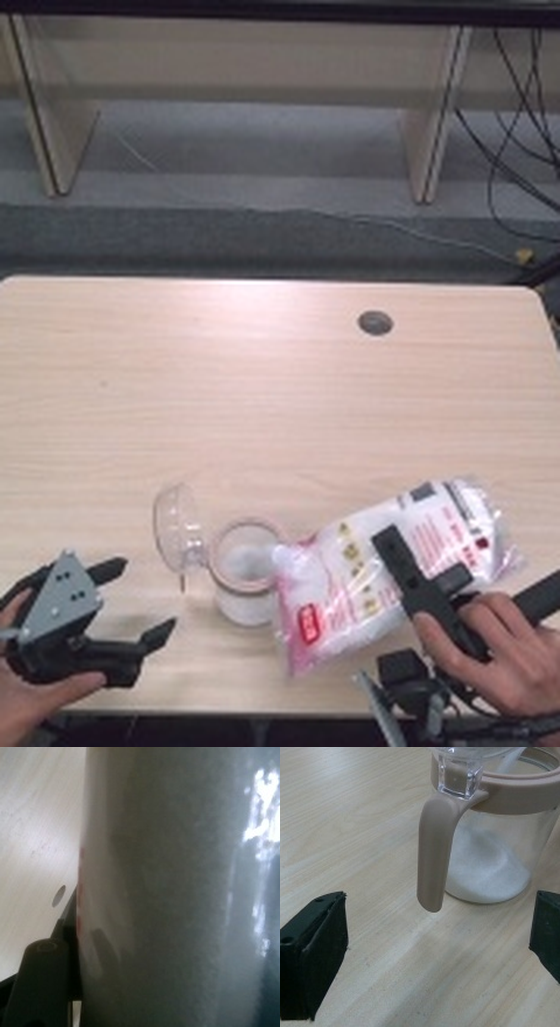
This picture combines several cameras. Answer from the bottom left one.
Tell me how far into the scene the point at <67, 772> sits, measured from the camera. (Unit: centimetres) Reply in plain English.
33.7 cm or so.
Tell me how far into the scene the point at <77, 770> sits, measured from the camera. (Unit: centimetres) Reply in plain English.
36.2 cm or so.
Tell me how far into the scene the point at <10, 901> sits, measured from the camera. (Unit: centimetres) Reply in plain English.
35.4 cm or so.
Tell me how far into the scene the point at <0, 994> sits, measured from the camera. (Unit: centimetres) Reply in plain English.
6.7 cm or so.
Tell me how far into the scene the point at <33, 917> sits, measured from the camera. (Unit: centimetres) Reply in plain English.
46.5 cm or so.
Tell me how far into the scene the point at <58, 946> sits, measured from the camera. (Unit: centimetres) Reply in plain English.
7.8 cm or so.
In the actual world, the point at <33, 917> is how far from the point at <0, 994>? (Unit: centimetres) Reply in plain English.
That's roughly 42.9 cm.
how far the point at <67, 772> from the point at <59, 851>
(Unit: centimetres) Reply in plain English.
Best guess: 13.8 cm.
